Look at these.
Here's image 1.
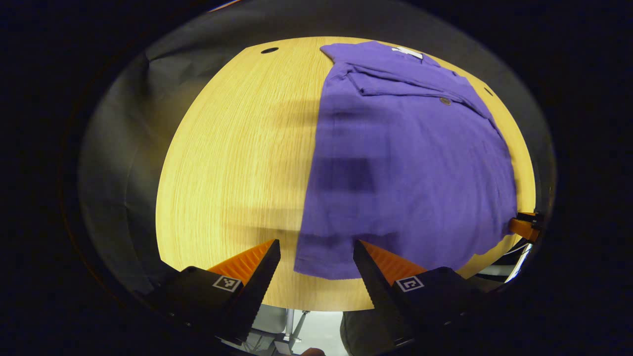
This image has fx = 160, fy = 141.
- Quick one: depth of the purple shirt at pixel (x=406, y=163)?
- roughly 0.173 metres
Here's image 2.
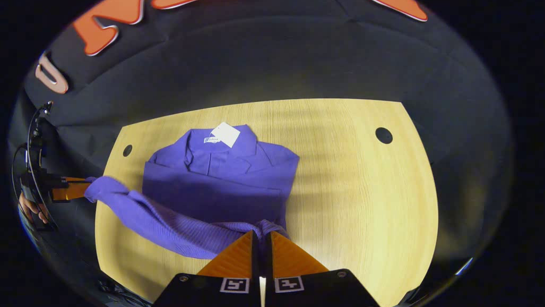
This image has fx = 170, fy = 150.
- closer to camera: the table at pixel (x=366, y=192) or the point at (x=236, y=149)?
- the table at pixel (x=366, y=192)
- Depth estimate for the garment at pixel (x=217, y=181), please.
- roughly 0.358 metres
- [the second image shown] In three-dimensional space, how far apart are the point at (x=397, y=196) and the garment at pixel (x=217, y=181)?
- roughly 0.426 metres
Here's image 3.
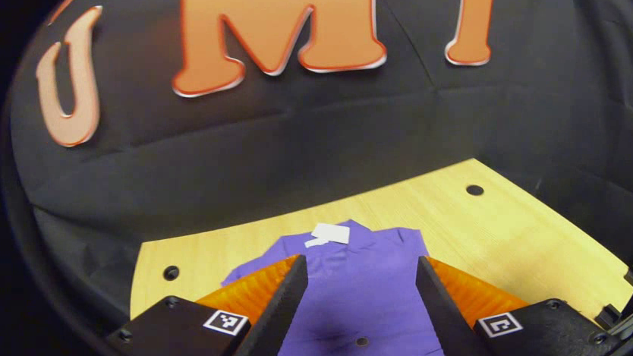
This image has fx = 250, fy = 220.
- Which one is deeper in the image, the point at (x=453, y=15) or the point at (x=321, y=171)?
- the point at (x=321, y=171)
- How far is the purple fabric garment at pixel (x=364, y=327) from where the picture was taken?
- roughly 0.351 metres
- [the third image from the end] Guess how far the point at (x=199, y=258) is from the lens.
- roughly 0.170 metres
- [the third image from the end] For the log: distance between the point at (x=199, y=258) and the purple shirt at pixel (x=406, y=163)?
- roughly 0.340 metres
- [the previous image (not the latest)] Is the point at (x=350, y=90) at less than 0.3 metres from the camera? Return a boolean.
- false
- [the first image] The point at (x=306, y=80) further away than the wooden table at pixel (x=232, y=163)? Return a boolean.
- true
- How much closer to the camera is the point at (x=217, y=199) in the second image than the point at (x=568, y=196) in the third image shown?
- 0.239 metres
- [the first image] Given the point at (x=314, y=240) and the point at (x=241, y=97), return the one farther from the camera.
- the point at (x=241, y=97)
